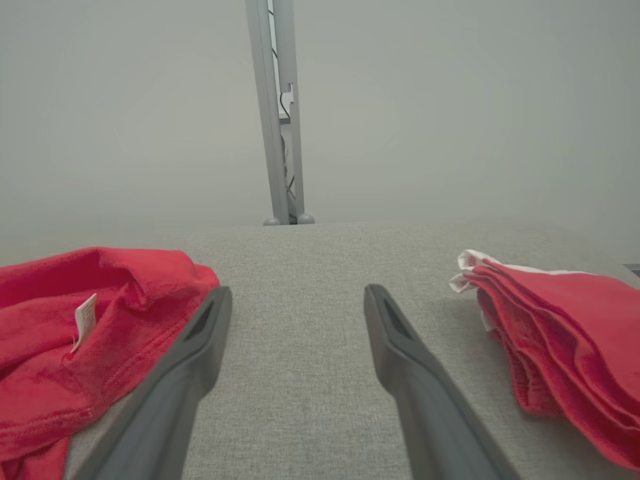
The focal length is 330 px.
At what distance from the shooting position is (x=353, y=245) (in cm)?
37.2

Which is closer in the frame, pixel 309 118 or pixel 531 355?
pixel 531 355

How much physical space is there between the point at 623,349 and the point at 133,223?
0.783 metres

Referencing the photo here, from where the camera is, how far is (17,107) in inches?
22.98

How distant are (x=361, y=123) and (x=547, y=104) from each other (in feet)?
1.083

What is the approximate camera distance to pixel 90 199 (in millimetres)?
673

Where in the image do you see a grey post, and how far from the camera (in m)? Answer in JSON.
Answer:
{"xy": [269, 113], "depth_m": 0.628}

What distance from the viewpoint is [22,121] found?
59.4cm

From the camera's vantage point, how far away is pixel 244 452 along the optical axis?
17.2 centimetres

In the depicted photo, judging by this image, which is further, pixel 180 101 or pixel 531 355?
pixel 180 101

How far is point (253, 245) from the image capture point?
37.9 centimetres

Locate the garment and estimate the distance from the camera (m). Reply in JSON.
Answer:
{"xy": [33, 321], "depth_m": 0.196}

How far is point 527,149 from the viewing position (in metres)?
0.666

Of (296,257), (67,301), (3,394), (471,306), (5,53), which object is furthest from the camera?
(5,53)

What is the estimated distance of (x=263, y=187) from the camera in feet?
2.260

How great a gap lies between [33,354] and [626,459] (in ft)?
1.020

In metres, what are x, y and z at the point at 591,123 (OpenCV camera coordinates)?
(0.496, -0.212, 0.644)

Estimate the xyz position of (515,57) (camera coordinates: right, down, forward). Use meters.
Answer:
(0.326, -0.306, 0.594)

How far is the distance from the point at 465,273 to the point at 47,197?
81.5 cm
